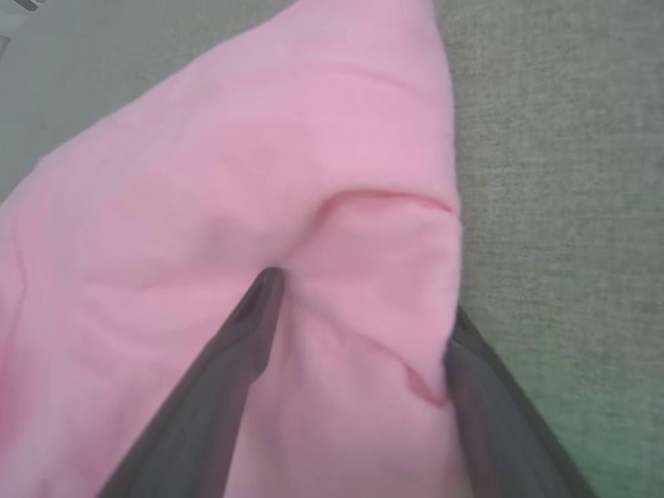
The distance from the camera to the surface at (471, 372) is 7 cm.
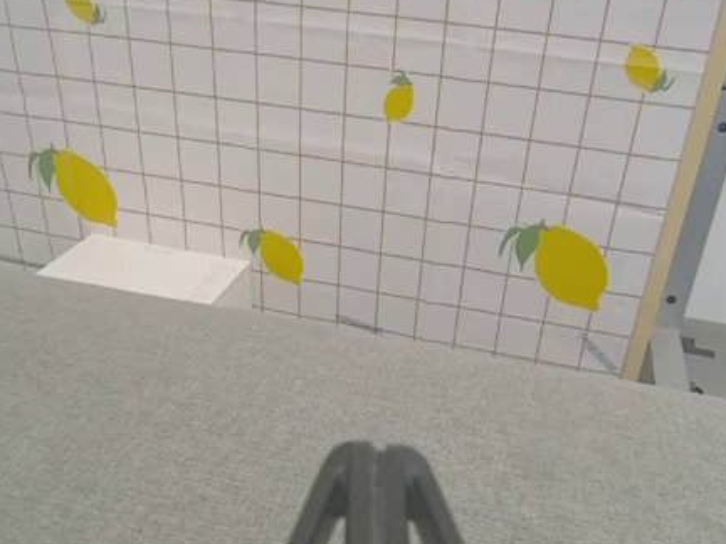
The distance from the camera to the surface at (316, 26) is 88 cm.
